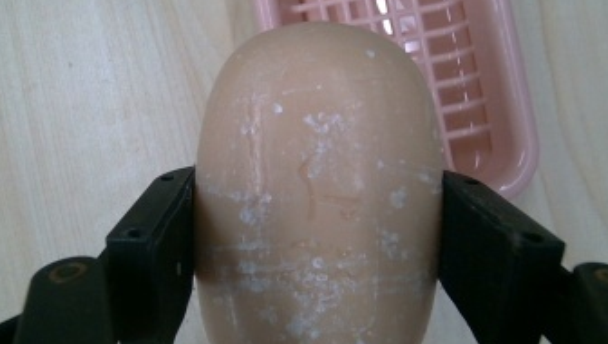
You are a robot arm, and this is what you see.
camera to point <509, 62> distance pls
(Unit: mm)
About 138 millimeters from the camera.

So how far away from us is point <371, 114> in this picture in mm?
75 millimeters.

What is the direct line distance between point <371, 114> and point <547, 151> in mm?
I'd say 133 millimeters.

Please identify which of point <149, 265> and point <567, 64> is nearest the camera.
It's point <149, 265>.

